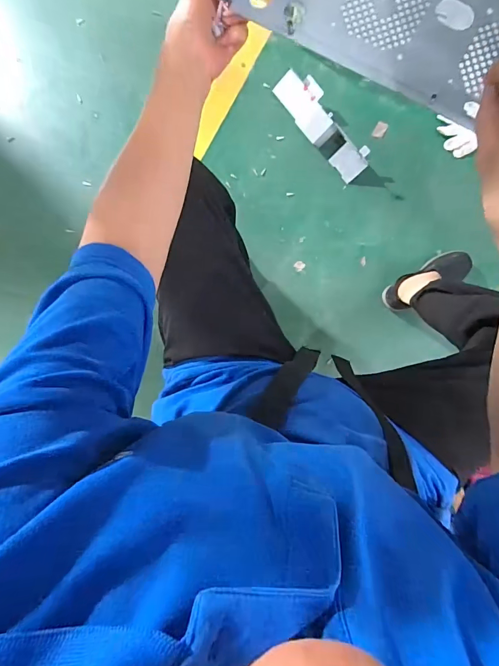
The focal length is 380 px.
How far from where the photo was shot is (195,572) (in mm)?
199

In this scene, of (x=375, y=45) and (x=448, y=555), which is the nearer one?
(x=448, y=555)

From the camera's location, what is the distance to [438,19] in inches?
13.19

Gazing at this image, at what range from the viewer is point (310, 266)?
98.8 cm

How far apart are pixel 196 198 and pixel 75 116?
2.604 ft

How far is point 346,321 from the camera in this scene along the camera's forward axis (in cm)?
99.7

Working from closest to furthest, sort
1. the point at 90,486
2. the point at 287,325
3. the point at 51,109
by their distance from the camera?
the point at 90,486 < the point at 287,325 < the point at 51,109

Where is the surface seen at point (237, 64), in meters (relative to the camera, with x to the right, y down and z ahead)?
(-0.032, -0.750, 1.023)

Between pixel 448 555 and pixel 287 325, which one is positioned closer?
pixel 448 555

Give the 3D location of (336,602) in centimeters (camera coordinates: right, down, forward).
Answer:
(4.3, 13.0, 19.3)

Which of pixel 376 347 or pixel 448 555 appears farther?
pixel 376 347

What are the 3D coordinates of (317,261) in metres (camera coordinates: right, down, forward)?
(0.181, -0.191, 0.990)

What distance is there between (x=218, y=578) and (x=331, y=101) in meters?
1.09

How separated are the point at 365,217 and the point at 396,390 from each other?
0.61 meters

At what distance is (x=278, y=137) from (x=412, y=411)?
79.6 cm

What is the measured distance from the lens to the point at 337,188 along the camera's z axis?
1.00 metres

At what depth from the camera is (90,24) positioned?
3.277 feet

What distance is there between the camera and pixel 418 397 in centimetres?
53.4

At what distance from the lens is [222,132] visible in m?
1.03

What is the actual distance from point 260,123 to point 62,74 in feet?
1.80

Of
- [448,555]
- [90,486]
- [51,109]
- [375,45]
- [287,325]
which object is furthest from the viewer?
[51,109]

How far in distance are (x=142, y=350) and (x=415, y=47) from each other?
1.234ft

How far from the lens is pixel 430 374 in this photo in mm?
525
